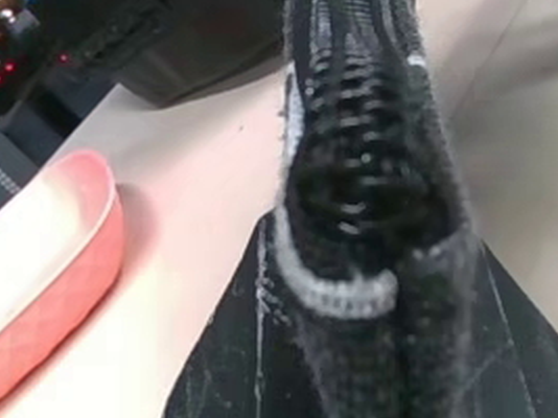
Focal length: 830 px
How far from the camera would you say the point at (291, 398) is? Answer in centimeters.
6.5 centimetres.
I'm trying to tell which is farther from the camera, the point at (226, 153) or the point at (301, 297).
The point at (226, 153).
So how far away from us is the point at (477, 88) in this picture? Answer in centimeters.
26.4 centimetres.
